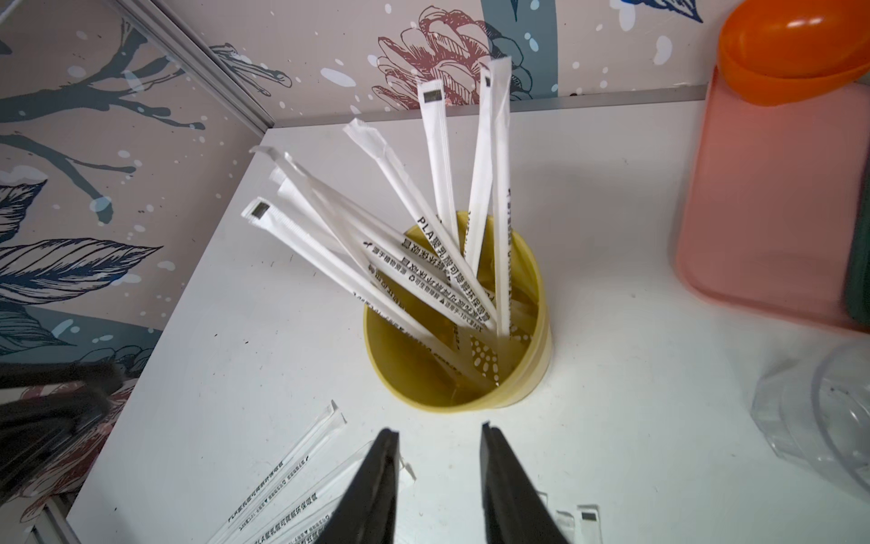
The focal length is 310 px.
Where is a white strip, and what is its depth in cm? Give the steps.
Pixel: (481, 174)
Edge pixels: (473, 271), (490, 74)
Size in pixels = sqrt((490 - 473)**2 + (271 - 74)**2) = 198 px
Physical size ~ 11.0 cm
Depth = focal length * physical size / size in pixels = 310 * 11.0 / 198 = 17.2 cm
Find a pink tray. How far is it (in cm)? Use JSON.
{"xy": [775, 191], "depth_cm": 27.1}
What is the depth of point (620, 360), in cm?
27.3
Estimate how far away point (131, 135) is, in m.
0.526
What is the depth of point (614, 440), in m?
0.254
